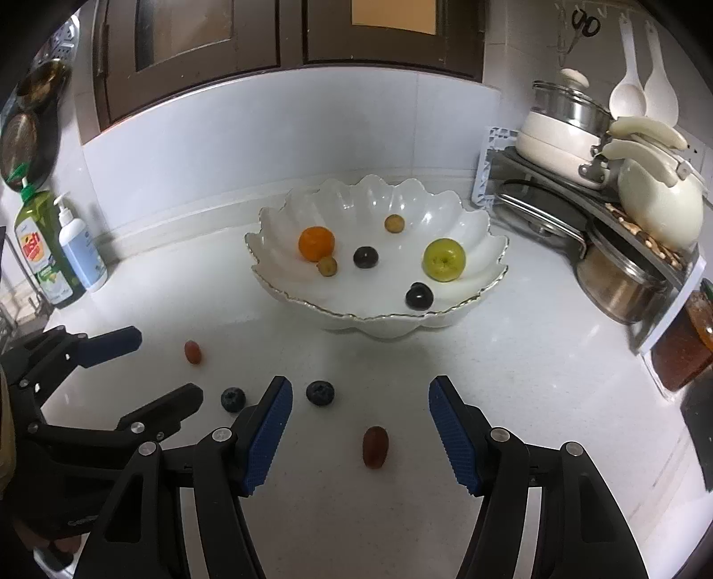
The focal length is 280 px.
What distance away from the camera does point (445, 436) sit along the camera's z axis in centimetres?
9.1

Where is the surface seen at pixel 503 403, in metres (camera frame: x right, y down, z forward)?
(0.125, 0.085, 0.206)

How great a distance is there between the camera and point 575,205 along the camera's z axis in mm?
409

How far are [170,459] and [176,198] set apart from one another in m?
0.456

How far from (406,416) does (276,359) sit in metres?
0.126

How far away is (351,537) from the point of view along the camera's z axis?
0.447ft

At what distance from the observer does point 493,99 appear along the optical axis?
364 millimetres

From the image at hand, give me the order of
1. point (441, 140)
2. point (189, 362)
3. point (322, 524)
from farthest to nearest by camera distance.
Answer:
point (441, 140) → point (189, 362) → point (322, 524)

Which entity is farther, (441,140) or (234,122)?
(441,140)

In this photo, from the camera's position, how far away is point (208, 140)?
0.319m

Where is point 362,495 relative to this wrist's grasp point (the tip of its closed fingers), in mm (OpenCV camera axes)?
(0, 96, 30)

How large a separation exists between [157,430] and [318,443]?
0.124 metres

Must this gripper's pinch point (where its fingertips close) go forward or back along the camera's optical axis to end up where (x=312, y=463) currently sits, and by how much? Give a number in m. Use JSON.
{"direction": "forward", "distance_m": 0.047}

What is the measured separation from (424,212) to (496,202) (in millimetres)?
215

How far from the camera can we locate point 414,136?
404 millimetres

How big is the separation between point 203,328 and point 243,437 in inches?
9.24

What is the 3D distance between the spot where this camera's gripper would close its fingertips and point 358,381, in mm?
101

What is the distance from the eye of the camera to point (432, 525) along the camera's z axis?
5.52 inches

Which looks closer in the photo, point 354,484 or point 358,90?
point 354,484

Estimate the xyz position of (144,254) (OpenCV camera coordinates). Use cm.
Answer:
(-39.3, -9.4, 38.0)

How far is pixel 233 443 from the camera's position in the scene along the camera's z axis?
69 millimetres

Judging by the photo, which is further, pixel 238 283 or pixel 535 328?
pixel 238 283

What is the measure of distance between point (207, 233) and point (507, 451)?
0.491 metres

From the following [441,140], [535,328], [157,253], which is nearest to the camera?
[535,328]

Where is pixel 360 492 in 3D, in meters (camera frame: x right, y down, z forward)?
(0.000, 0.130, 0.161)

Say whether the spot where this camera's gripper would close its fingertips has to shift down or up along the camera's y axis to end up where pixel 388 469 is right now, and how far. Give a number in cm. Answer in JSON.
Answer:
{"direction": "down", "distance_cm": 8.1}

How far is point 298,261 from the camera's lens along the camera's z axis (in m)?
0.322
